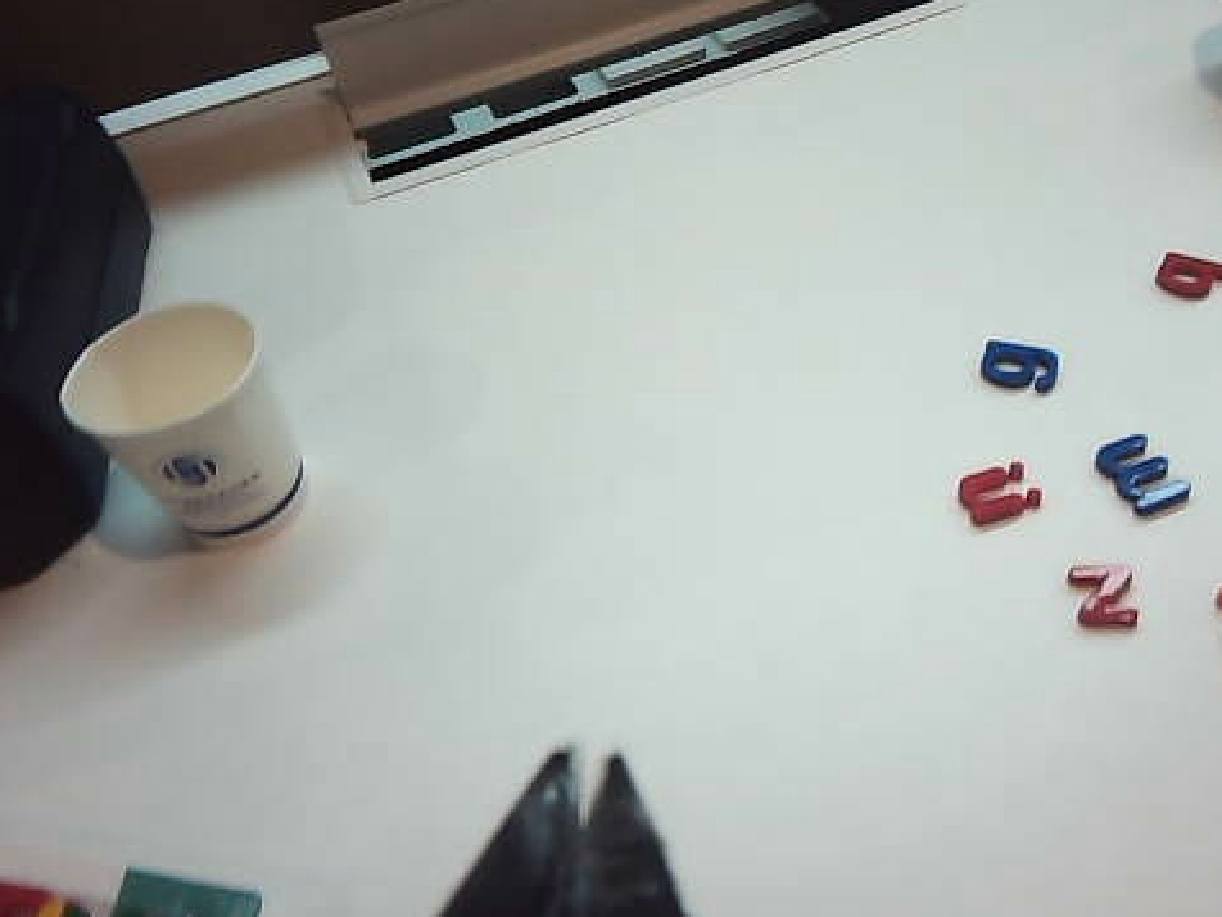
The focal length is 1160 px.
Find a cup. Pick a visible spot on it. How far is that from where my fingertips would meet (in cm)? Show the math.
Where the fingertips would meet: at (583, 801), depth ≈ 9.5 cm
Cup: at (170, 389), depth ≈ 47.7 cm
Ahead = object depth − fingertip depth = 47.7 − 9.5 = 38.2 cm
Right of the fingertips ≈ -20.5 cm
Down from the fingertips ≈ -1.6 cm
Distance = √(ahead² + right² + down²) = √(38.2² + (-20.5)² + (-1.6)²) = 43.4 cm
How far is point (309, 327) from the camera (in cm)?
58.8
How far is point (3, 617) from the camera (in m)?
0.477
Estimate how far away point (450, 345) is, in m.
0.565
